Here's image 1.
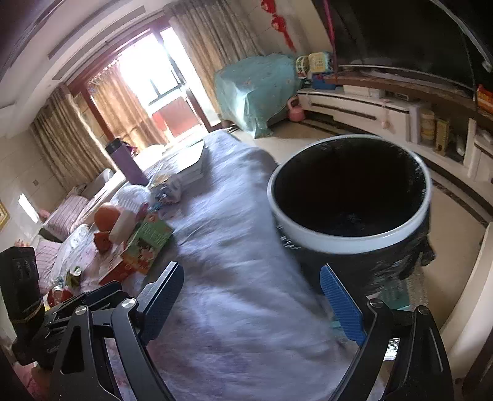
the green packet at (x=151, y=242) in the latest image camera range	25 cm
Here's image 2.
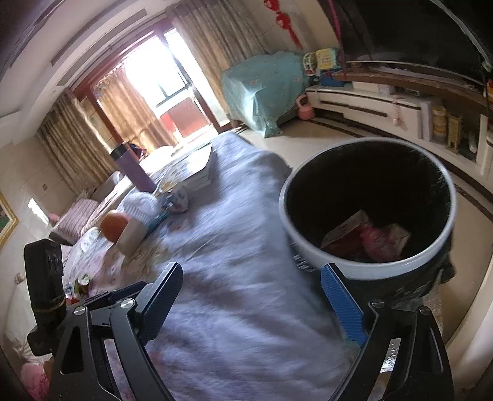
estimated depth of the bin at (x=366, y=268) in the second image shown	12 cm
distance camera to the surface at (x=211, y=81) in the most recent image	203 cm
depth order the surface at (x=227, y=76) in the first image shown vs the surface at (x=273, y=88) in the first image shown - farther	the surface at (x=227, y=76) in the first image shown
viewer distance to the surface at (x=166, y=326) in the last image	18 cm
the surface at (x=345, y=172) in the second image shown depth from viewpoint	25 cm
